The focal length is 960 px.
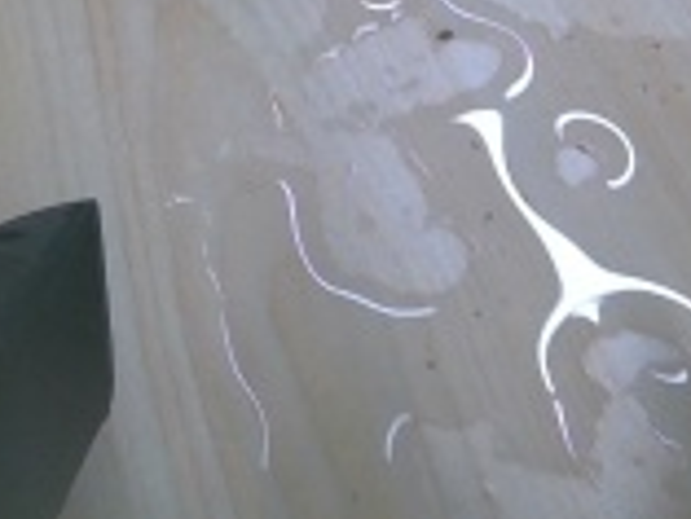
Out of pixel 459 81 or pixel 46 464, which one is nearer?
pixel 46 464

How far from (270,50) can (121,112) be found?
0.025 m

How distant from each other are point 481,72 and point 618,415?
5.4 cm

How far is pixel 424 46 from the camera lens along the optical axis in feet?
0.475

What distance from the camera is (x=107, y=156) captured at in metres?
0.142

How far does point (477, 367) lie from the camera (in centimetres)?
12.5

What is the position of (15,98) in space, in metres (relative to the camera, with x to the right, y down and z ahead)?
(-0.051, -0.025, 0.147)

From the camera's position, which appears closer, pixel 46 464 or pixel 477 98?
pixel 46 464

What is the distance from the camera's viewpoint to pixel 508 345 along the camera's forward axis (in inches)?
4.95

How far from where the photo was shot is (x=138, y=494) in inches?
4.83

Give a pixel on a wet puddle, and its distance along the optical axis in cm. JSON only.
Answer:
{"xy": [517, 244], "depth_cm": 13.1}

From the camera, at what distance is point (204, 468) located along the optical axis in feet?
0.404

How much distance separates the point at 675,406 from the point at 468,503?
2.9 centimetres

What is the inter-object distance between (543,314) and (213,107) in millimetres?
58

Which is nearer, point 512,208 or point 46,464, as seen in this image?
point 46,464

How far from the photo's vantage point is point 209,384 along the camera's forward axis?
0.127m

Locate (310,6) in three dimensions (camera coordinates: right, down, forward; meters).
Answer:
(-0.006, -0.040, 0.149)

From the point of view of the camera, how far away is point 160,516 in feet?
0.398
